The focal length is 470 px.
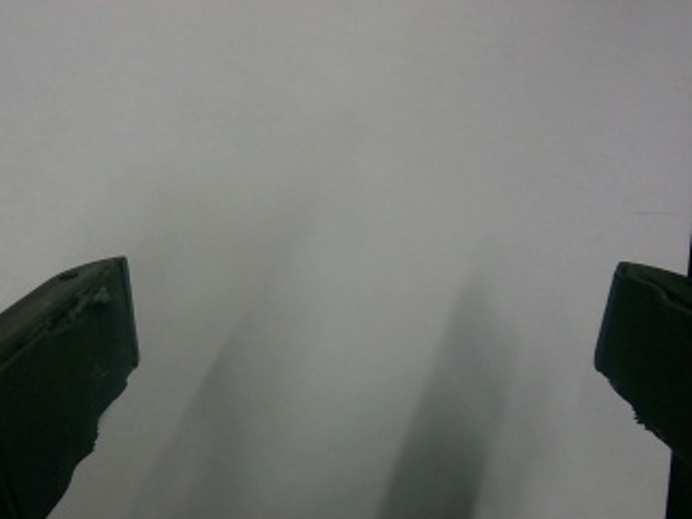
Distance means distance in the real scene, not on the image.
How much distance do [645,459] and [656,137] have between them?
0.117 metres

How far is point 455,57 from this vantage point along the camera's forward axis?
0.185 metres

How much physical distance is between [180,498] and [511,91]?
173 mm

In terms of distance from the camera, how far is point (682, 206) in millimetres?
165

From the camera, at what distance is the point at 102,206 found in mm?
137

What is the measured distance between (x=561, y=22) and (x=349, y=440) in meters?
0.192

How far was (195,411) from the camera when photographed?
4.55 inches

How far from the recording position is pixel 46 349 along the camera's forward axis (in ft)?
0.214

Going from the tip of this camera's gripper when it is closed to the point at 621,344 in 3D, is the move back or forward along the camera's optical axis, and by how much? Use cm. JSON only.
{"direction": "back", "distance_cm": 3.9}

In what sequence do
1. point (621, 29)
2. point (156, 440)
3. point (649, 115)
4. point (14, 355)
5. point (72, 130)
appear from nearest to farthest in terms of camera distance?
point (14, 355) < point (156, 440) < point (72, 130) < point (649, 115) < point (621, 29)

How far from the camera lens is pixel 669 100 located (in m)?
0.189

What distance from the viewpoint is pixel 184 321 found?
0.411ft

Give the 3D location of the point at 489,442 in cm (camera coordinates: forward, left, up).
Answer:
(12.2, -3.7, -4.7)

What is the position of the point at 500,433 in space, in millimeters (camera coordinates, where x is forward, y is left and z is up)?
(123, -40, -45)

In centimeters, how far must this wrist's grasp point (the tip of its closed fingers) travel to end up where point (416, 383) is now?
3.2

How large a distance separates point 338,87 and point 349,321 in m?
0.088

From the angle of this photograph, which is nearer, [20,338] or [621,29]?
[20,338]

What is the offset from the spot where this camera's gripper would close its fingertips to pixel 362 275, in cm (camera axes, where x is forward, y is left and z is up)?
(2.5, -0.1, 0.3)

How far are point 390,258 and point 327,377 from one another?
1.60 inches

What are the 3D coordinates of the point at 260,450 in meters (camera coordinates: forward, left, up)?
(0.114, 0.021, -0.047)

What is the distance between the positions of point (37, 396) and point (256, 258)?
0.254 ft

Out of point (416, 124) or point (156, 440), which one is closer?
point (156, 440)

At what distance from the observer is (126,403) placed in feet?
0.375

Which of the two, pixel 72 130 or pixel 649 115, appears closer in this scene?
pixel 72 130

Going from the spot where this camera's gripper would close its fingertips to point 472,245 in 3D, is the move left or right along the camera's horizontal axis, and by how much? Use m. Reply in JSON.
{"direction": "right", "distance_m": 0.035}

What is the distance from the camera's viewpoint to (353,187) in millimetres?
152

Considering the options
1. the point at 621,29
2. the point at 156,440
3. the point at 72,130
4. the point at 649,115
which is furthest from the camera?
the point at 621,29
